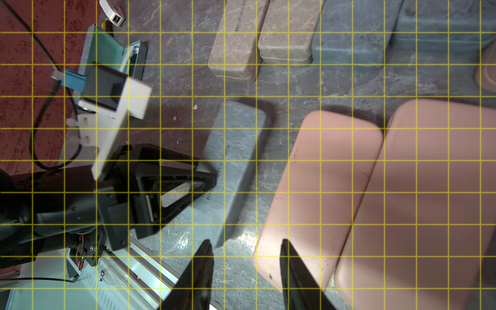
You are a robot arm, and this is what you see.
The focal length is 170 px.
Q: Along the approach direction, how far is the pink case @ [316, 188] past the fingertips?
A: about 6.7 centimeters
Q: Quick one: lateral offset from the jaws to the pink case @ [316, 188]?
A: right 6.5 centimeters
